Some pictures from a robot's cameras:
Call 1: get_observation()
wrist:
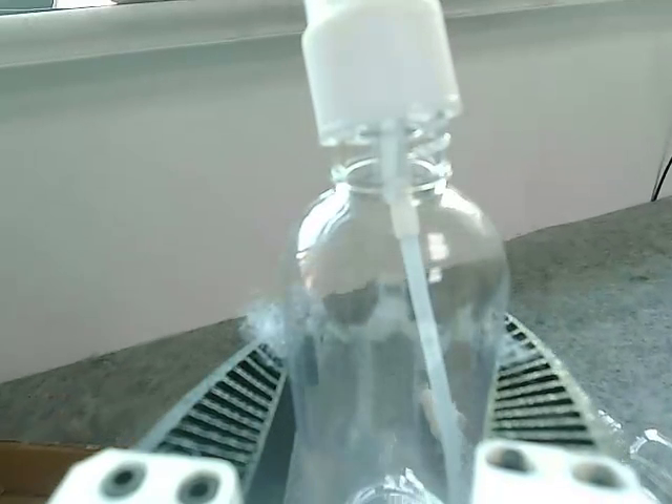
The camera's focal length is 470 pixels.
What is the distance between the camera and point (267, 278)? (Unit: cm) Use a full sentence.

The camera sees point (267, 278) at a depth of 44.9 centimetres.

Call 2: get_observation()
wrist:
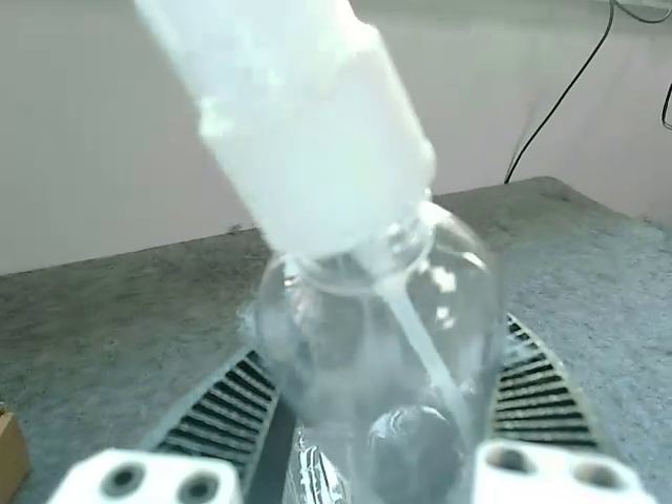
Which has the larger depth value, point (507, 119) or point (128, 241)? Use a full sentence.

Ranking point (507, 119) and point (128, 241) by depth, the farther comes out as point (507, 119).

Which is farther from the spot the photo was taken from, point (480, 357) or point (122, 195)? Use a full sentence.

Looking at point (480, 357) and point (122, 195), the one further back is point (122, 195).

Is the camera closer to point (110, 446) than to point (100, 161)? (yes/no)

Yes

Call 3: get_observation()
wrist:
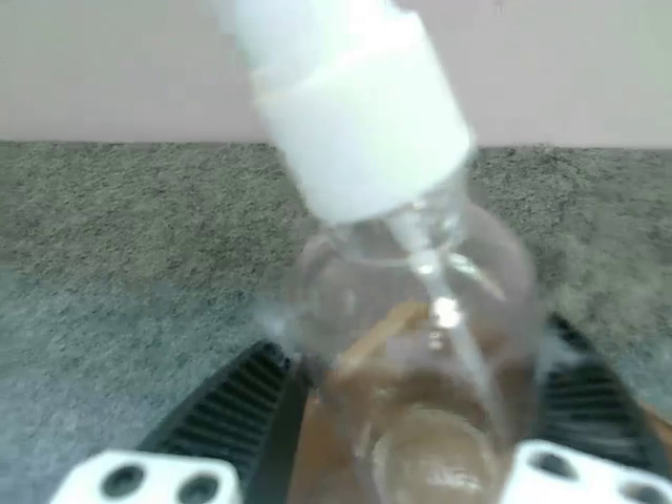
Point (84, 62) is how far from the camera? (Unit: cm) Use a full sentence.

The estimated depth of point (84, 62) from the camera is 25.7 centimetres.

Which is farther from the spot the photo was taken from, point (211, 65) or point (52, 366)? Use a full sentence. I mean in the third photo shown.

Between point (211, 65) and point (52, 366), the greater distance from the camera belongs to point (211, 65).

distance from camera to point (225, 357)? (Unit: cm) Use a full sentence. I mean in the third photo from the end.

The estimated depth of point (225, 357) from the camera is 40.6 centimetres.

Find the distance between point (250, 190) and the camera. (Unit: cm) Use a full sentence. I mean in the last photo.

Looking through the camera, point (250, 190) is about 23.5 centimetres away.

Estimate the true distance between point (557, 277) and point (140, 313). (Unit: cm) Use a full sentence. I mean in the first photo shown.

A string stretched from point (557, 277) to point (140, 313) would measure 38.8 centimetres.

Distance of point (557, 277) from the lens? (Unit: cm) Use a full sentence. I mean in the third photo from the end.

The distance between the lens and point (557, 277) is 45.6 centimetres.

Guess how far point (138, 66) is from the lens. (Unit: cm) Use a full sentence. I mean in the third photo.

From the lens, point (138, 66) is about 25.2 centimetres away.

